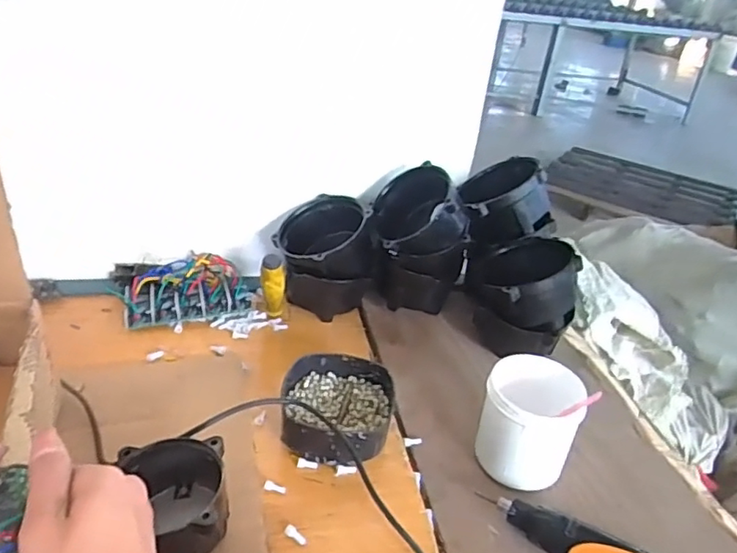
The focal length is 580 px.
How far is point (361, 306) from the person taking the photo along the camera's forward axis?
86.8cm

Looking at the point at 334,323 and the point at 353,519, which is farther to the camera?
the point at 334,323

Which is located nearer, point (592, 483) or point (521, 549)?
point (521, 549)

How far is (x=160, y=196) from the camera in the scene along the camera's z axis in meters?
0.858

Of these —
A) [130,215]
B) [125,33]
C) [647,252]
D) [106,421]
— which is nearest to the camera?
[106,421]

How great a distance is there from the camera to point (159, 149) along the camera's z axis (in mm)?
843

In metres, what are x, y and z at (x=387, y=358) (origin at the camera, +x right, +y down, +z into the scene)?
(0.026, 0.110, 0.782)

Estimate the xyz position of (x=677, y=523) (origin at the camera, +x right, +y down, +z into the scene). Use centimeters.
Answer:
(31.1, 24.8, 58.7)

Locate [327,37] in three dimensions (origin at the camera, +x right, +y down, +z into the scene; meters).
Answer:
(-0.059, -0.346, 0.842)

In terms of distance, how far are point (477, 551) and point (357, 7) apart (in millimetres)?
709

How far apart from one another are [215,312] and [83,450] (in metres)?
0.255

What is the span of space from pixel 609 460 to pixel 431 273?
314 mm

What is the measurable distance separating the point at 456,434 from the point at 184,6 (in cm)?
65.4

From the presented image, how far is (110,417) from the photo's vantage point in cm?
62.7

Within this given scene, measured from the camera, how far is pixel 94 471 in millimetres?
346

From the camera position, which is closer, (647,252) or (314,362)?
(314,362)

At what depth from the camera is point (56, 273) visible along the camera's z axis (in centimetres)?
83.2

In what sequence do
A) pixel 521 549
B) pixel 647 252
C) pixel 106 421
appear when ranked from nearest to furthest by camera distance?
pixel 521 549 < pixel 106 421 < pixel 647 252

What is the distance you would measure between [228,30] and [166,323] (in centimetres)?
41.4

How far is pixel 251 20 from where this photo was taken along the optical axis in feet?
2.691

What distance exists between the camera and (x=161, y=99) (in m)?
0.822

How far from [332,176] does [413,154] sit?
5.00 inches

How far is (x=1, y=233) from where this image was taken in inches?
20.44
